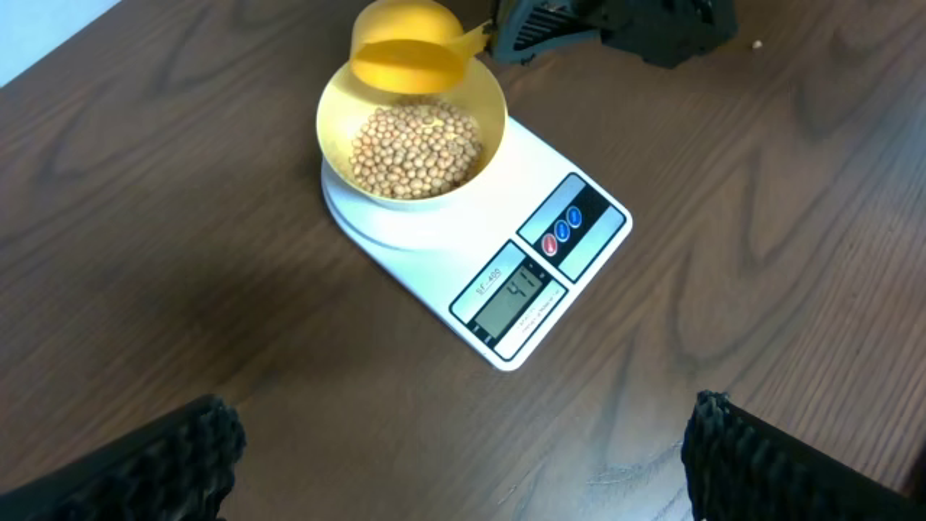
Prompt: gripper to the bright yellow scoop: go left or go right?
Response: left

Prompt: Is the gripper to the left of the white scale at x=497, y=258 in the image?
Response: yes

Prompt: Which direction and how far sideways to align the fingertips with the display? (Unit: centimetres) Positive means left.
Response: -3.2

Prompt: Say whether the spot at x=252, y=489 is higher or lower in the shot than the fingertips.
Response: lower

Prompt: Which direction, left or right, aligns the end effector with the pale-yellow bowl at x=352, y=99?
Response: left

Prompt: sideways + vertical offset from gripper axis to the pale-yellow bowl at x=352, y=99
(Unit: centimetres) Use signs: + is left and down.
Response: 7.7, -3.1

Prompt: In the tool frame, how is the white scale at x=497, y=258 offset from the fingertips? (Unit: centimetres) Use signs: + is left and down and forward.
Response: -2.2, 7.1, 22.6

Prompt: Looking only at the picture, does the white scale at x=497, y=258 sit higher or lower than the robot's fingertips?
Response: higher

